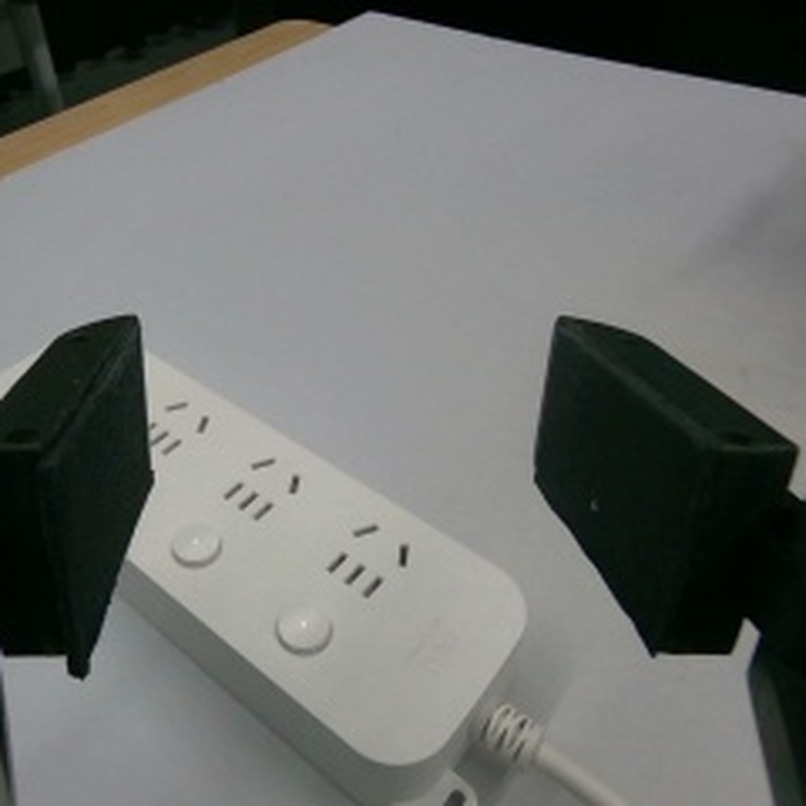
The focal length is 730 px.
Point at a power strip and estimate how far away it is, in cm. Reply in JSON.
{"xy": [350, 622], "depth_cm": 19.9}
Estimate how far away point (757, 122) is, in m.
0.48
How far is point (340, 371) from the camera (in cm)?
32.1
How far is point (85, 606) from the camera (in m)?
0.08
